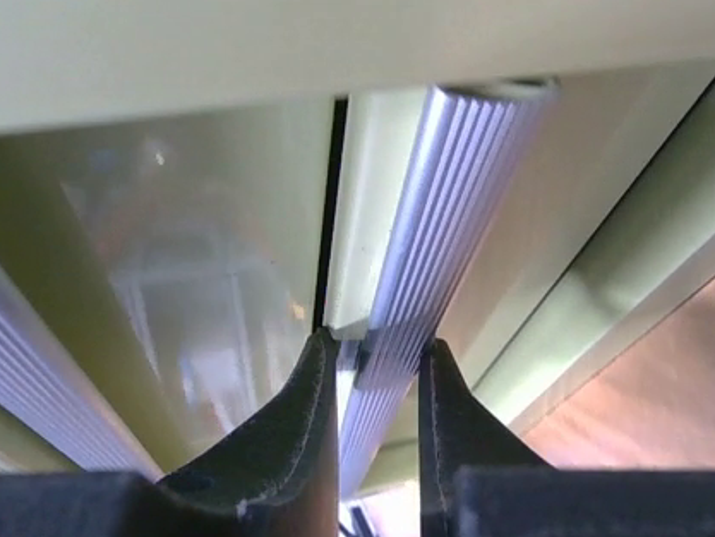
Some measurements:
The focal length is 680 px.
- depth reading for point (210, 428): 20 cm
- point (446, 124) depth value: 7 cm
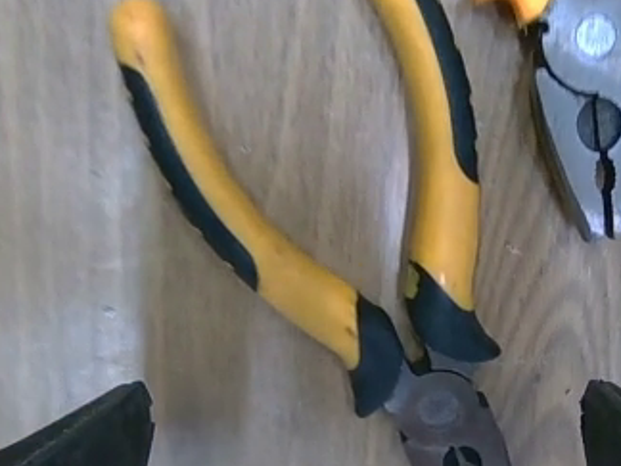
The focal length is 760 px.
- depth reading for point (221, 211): 15 cm
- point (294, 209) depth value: 17 cm
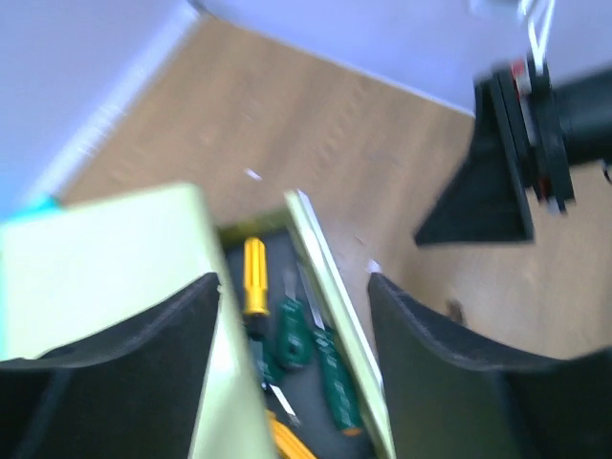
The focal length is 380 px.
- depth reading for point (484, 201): 23 cm
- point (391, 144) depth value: 49 cm
